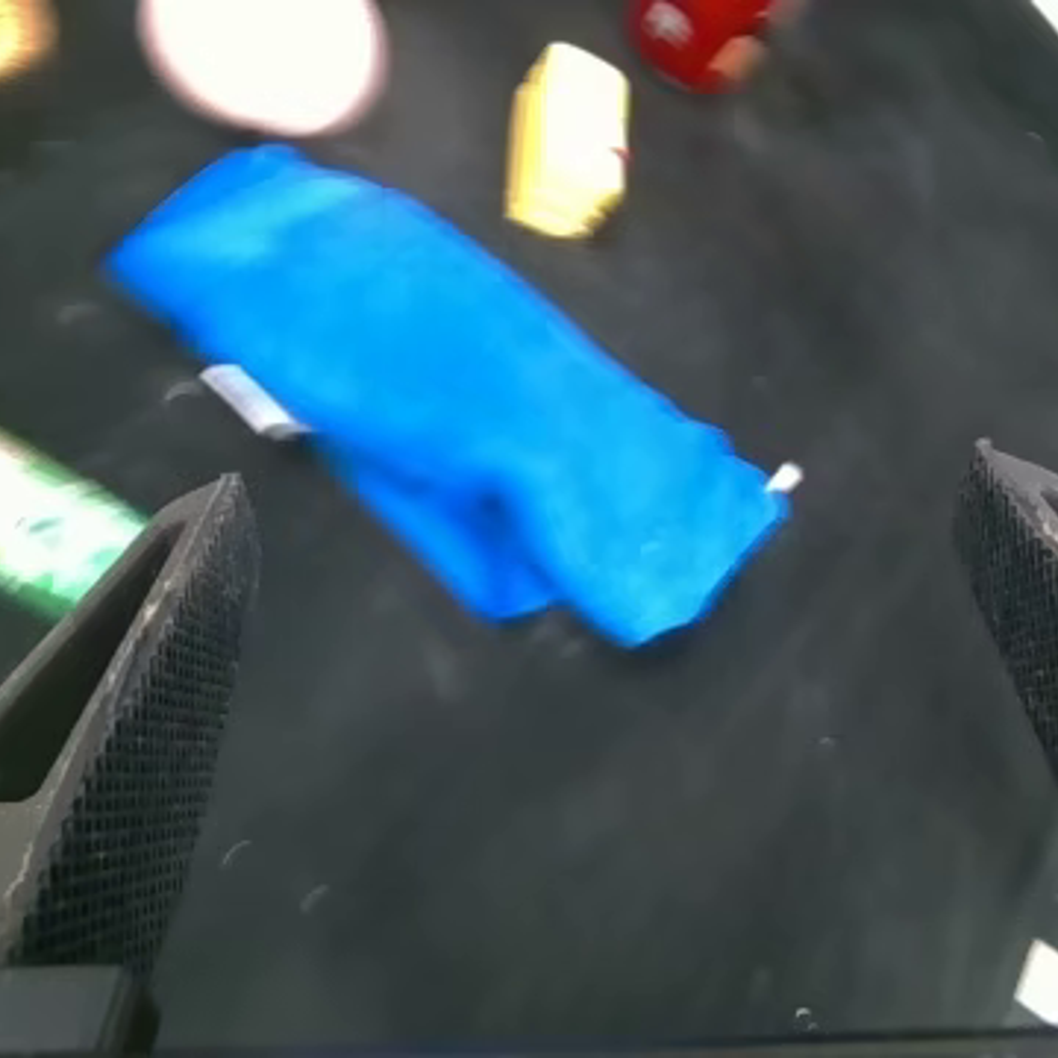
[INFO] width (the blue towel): 8.3 centimetres
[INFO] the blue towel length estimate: 20.0 centimetres
